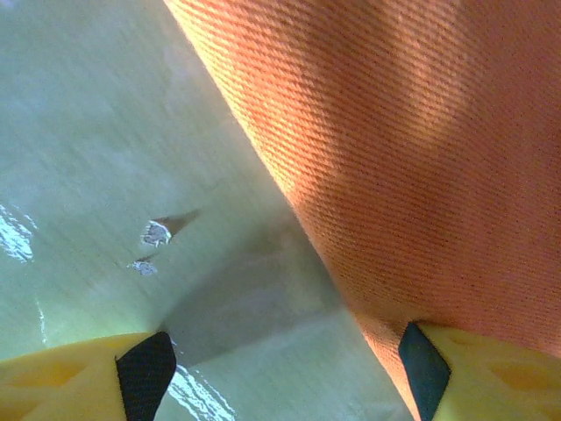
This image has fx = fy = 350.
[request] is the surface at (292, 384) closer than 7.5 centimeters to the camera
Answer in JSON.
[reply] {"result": false}
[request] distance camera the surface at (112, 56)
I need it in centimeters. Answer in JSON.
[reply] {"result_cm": 7.0}
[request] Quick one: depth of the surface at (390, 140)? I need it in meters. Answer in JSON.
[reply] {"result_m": 0.077}
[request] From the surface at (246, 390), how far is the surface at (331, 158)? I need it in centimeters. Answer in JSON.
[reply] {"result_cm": 7.0}
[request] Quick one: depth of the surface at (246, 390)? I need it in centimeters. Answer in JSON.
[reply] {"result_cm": 9.8}
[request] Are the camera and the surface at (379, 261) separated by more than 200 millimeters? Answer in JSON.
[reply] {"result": false}
